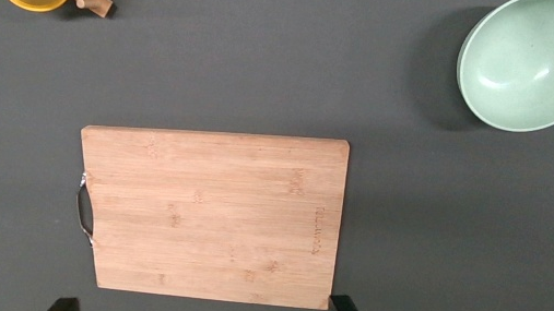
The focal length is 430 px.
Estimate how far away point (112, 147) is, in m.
0.533
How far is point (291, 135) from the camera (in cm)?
51.1
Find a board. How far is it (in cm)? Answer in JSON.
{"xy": [205, 214], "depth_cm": 54.7}
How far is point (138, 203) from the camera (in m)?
0.555
